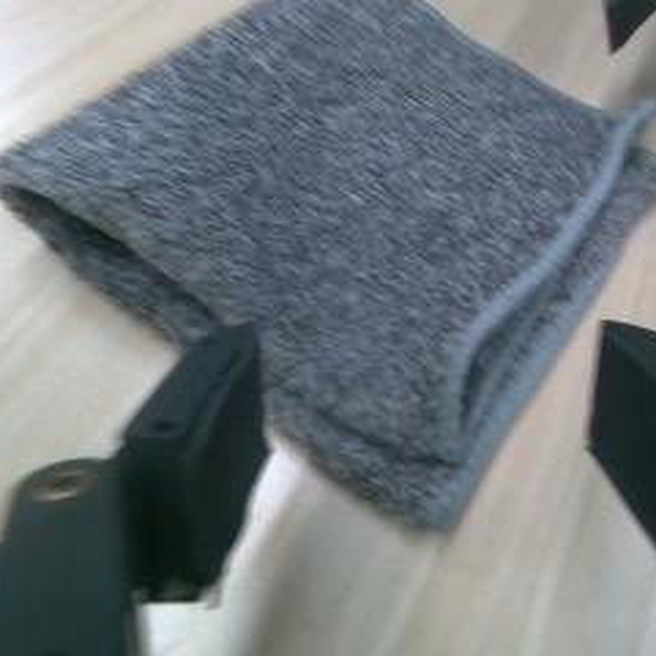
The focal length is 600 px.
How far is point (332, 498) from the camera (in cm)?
13.5
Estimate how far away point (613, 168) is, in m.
0.188
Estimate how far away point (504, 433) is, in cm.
14.8
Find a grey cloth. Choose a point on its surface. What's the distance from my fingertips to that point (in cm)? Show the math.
Where the fingertips would meet: at (422, 367), depth: about 11.4 cm
Grey cloth: at (334, 184), depth: about 16.4 cm
Forward = object depth - fingertip depth = 16.4 - 11.4 = 5.0 cm
Right of the fingertips: about -2.0 cm
Down from the fingertips: about -4.7 cm
Straight-line distance = sqrt(forward^2 + right^2 + down^2) = sqrt(5.0^2 + (-2.0)^2 + (-4.7)^2) = 7.1 cm
